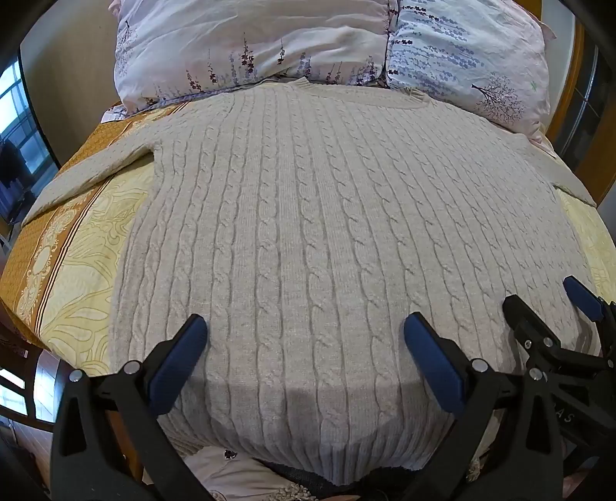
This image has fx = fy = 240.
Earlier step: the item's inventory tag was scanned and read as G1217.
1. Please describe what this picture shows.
A beige cable-knit sweater is spread out on a bed with patterned bedding and floral pillows, with black gripper fingers bearing dark blue pads in the foreground.
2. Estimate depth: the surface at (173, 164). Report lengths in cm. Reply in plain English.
From where the picture was taken, the surface at (173, 164) is about 17.6 cm away.
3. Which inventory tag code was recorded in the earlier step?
G1217
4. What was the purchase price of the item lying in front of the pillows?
The photo cannot show that.
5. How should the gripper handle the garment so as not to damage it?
It should grasp a broad fold of the fabric gently and lift slowly, so that the knit does not snag or stretch.
